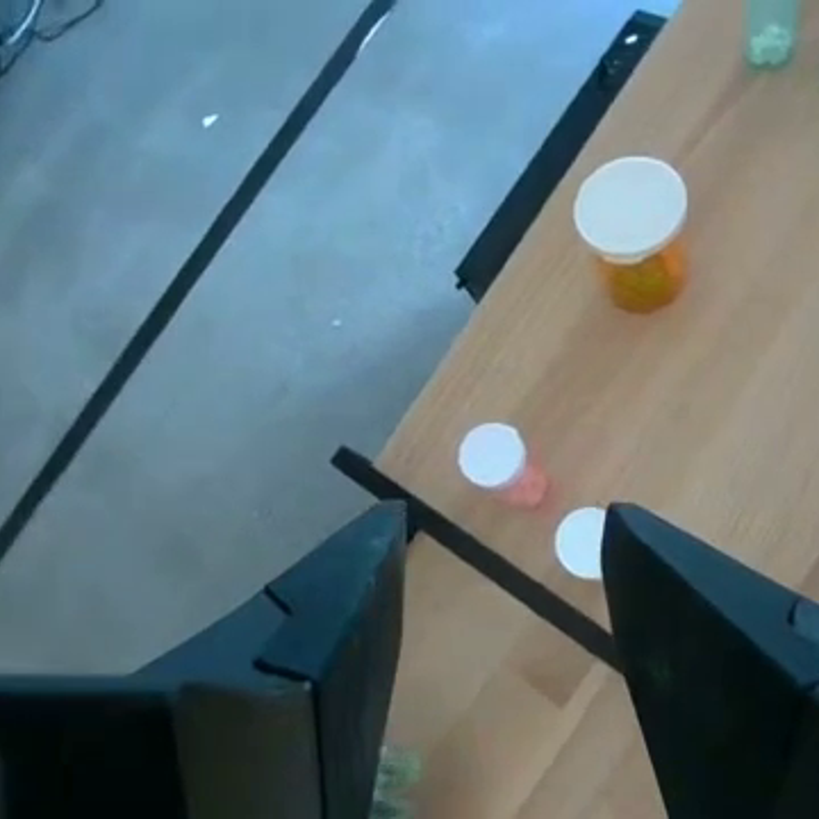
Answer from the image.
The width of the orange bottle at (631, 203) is 0.038 m.
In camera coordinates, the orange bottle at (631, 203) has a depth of 0.294 m.
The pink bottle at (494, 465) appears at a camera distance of 0.286 m.
